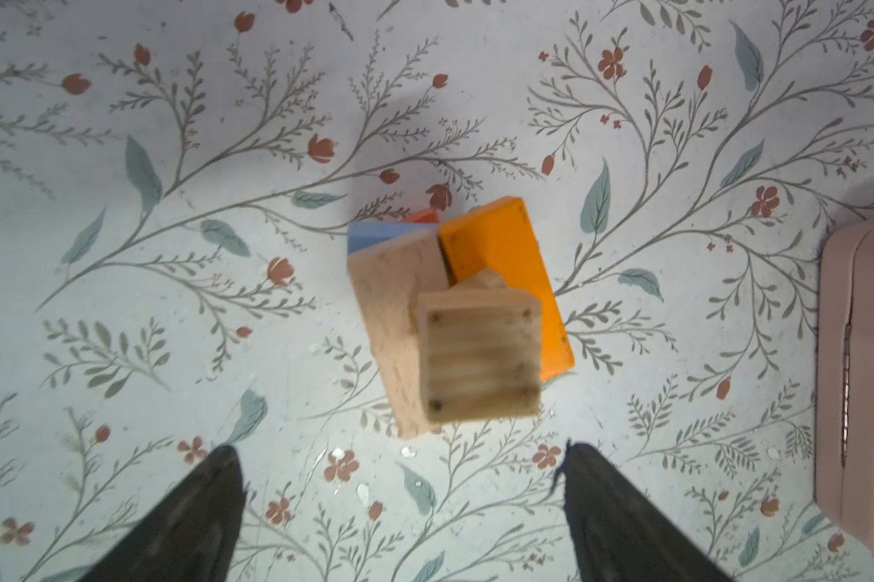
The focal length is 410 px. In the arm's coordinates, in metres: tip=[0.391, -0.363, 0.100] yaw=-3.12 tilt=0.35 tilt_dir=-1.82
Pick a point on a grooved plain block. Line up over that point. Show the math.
Grooved plain block: pixel (480, 361)
Where the gripper would land: (393, 390)
Error right in the picture ~ 0.019 m
Error up in the picture ~ 0.022 m
Picture right, in the arm's axes = (cos(yaw), sin(yaw)) = (cos(-3.12), sin(-3.12)) = (-1.000, -0.022)
Picture up, in the arm's axes = (-sin(yaw), cos(yaw)) = (0.022, -1.000)
Move = error right * picture right + error up * picture up = 0.019 * (-1.000, -0.022) + 0.022 * (0.022, -1.000) = (-0.019, -0.022) m
Target = tip + move = (0.391, -0.363) + (-0.019, -0.022) = (0.372, -0.385) m
Distance to move = sqrt((-0.019)**2 + (-0.022)**2) = 0.029 m
Lined up before the move (within 0.02 m)? 0.029 >= 0.02, so no
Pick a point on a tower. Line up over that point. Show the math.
Tower: pixel (497, 280)
Where the gripper would land: (393, 390)
Error right in the picture ~ 0.029 m
Error up in the picture ~ 0.036 m
Picture right, in the arm's axes = (cos(yaw), sin(yaw)) = (cos(-3.12), sin(-3.12)) = (-1.000, -0.022)
Picture up, in the arm's axes = (-sin(yaw), cos(yaw)) = (0.022, -1.000)
Move = error right * picture right + error up * picture up = 0.029 * (-1.000, -0.022) + 0.036 * (0.022, -1.000) = (-0.028, -0.037) m
Target = tip + move = (0.391, -0.363) + (-0.028, -0.037) = (0.363, -0.400) m
Distance to move = sqrt((-0.028)**2 + (-0.037)**2) = 0.046 m
Lined up before the move (within 0.02 m)? 0.046 >= 0.02, so no
